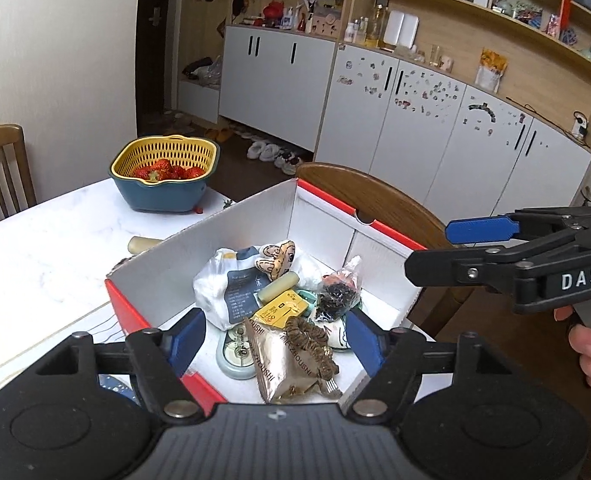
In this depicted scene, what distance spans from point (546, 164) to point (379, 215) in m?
1.385

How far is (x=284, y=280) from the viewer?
0.367m

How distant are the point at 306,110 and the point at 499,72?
1320mm

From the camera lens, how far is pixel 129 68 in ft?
3.422

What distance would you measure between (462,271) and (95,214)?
53.0cm

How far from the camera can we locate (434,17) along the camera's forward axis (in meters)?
1.545

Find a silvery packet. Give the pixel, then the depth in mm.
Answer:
(280, 363), 278 mm

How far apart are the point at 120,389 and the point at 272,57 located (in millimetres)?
2285

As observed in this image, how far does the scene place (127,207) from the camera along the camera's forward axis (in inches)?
19.45

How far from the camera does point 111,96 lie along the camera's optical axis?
1.048m

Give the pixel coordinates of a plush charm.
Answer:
[278,254]

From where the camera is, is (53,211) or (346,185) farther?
(346,185)

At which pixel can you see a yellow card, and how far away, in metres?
(282, 310), 0.339 metres

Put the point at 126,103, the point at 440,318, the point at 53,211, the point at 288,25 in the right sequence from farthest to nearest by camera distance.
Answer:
the point at 288,25 → the point at 126,103 → the point at 440,318 → the point at 53,211

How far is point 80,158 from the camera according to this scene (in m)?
1.064

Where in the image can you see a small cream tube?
[142, 244]

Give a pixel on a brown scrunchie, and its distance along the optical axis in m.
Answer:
(312,348), 0.287 m

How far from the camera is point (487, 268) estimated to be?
4.96 inches

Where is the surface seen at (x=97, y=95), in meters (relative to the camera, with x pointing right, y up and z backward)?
(-0.768, 0.570, -0.995)

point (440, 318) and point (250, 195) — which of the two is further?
point (250, 195)

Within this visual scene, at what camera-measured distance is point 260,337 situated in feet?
0.979

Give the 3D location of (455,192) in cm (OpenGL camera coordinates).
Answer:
(94.0, 27.5, -171.5)
